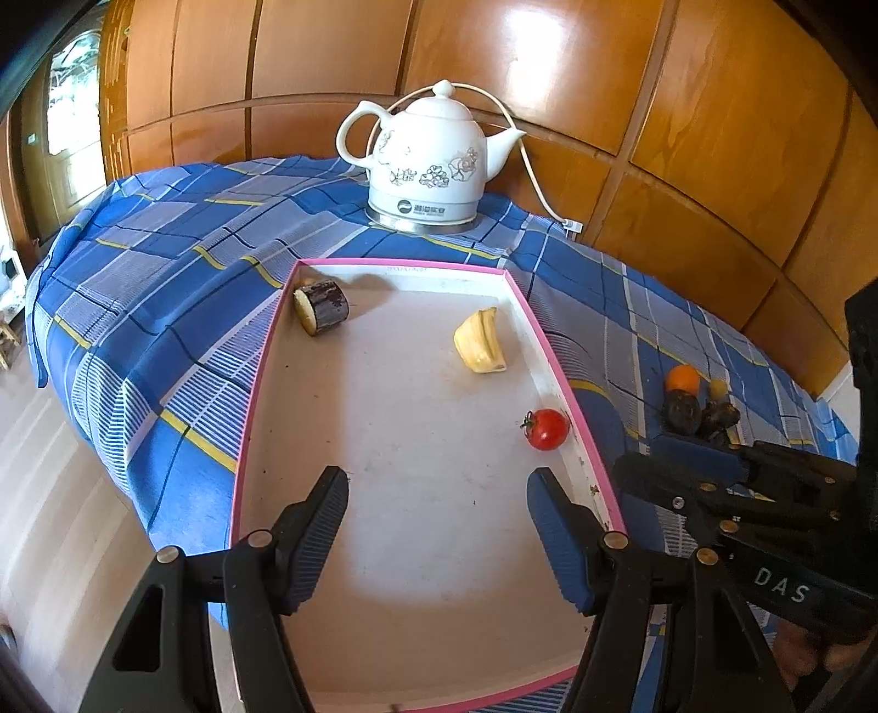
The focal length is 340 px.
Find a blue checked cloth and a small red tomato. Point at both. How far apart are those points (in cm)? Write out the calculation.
Blue checked cloth: at (153, 295), depth ≈ 22.8 cm
Small red tomato: at (547, 426), depth ≈ 19.1 cm
Offset in the image plane ≈ 35.1 cm
Depth offset = 22.8 - 19.1 = 3.7 cm
Straight-line distance = √(offset in the image plane² + depth offset²) = √(35.1² + 3.7²) = 35.3 cm
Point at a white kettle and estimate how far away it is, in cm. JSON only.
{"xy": [431, 162], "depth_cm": 31.9}
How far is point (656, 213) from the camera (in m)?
0.419
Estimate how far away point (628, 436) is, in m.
0.234
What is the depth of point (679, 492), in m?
0.099
